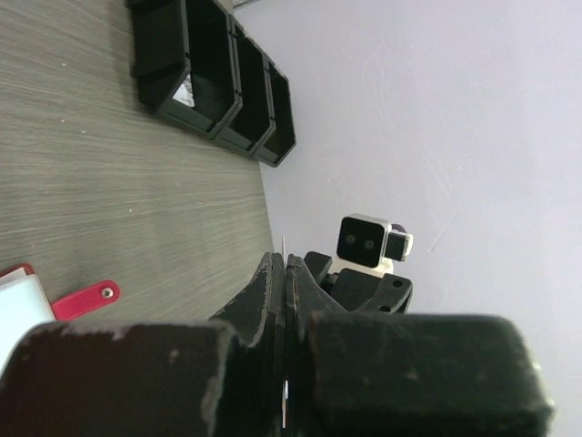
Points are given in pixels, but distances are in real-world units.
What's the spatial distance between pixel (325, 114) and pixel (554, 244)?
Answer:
Roughly 18.7 inches.
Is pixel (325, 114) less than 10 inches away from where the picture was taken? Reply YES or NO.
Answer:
NO
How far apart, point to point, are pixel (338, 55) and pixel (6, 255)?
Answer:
Close to 25.5 inches.
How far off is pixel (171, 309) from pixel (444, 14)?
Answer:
26.4 inches
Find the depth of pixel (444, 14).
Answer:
Close to 25.1 inches.
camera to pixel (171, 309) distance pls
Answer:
Estimated at 16.7 inches.
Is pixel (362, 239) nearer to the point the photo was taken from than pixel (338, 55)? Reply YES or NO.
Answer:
YES
